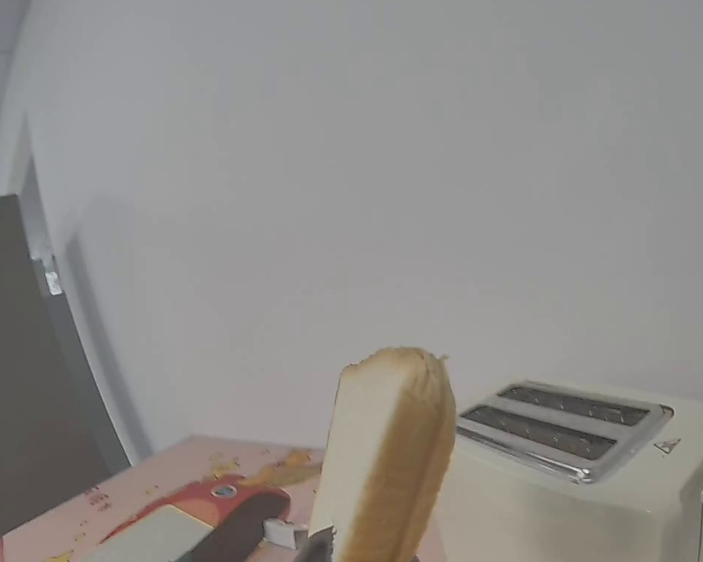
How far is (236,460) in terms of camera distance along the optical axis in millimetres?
715

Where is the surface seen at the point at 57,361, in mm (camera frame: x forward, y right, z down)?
(1053, -956, 232)

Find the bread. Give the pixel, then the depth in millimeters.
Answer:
(383, 479), 58 millimeters

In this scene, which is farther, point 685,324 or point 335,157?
point 335,157

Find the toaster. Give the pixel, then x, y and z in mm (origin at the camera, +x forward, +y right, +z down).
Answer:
(599, 525), at (137, 116, 110)

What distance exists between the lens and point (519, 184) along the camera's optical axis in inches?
15.52

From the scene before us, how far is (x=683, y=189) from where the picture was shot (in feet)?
0.959

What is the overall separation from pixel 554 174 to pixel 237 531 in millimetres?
537

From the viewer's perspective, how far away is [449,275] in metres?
0.466

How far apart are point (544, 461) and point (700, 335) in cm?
26.2

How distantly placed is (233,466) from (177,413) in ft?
1.473

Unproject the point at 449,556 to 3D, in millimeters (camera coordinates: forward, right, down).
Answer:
(292, 90, 250)

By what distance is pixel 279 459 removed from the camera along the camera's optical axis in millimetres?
667

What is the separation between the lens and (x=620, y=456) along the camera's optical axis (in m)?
0.168

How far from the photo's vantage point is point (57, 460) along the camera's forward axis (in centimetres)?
96.5

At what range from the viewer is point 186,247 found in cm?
81.2

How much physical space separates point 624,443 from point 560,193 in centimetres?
27.3

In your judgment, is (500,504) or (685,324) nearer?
(500,504)

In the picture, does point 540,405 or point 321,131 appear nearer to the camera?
point 540,405
